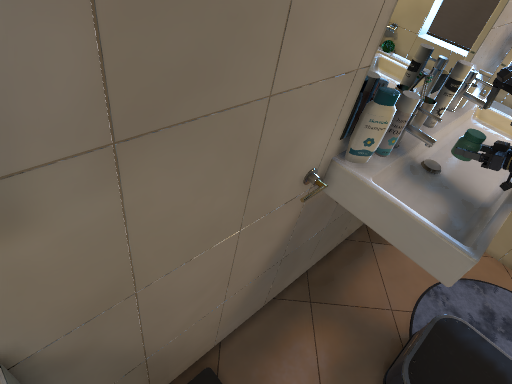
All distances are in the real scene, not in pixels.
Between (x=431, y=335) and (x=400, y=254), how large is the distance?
0.69 metres

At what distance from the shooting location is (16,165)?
0.37 metres

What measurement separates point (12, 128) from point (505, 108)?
9.585 feet

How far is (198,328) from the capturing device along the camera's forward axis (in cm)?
113.6

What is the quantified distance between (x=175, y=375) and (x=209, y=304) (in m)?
0.45

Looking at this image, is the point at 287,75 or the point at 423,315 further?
the point at 423,315

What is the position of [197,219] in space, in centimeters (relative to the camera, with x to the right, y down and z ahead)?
(-12.4, 5.8, 70.2)

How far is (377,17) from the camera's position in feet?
2.32

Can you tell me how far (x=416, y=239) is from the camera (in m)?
0.91

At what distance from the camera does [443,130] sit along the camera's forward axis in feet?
4.32

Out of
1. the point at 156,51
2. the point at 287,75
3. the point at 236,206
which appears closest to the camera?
the point at 156,51

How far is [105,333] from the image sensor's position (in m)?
0.73

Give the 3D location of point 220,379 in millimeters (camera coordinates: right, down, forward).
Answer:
(-144, 759, 1335)

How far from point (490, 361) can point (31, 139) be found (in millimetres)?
1687

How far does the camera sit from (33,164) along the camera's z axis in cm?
38.2

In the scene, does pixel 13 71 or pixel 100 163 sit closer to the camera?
pixel 13 71

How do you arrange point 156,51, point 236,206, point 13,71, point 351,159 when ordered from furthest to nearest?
point 351,159 → point 236,206 → point 156,51 → point 13,71

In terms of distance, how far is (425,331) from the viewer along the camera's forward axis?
53.81 inches

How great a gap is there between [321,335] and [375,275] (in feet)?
1.69

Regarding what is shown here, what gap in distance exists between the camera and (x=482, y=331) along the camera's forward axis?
5.576 ft

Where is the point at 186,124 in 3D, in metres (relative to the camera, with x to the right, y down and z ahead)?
(-0.108, -0.105, 0.511)

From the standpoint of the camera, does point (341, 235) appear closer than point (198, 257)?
No

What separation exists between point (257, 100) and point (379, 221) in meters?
0.58
